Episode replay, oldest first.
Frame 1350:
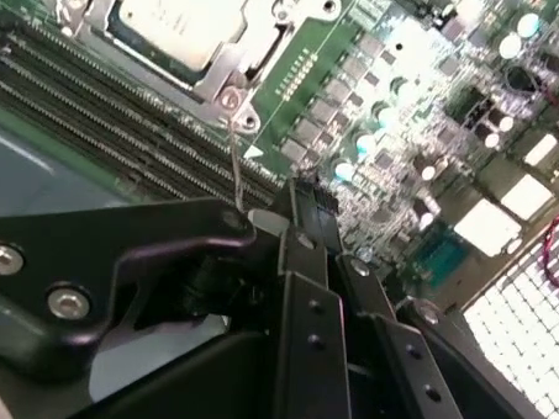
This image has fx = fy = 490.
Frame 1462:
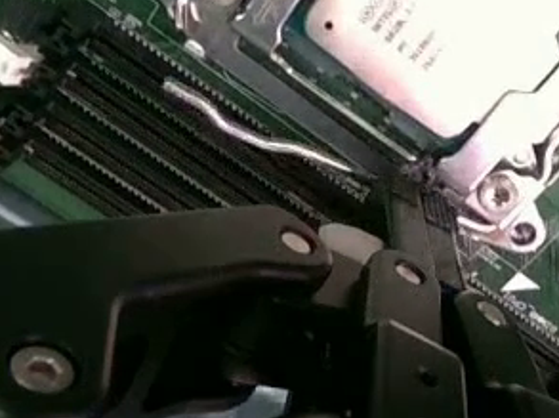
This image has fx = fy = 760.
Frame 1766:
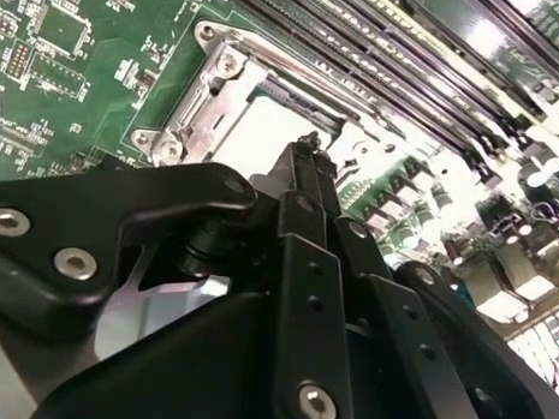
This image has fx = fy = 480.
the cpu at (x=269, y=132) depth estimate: 198 mm.
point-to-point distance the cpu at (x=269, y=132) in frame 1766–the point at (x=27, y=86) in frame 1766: 100 mm.
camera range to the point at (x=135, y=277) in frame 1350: 91 mm.
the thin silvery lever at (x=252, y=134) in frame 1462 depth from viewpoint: 163 mm.
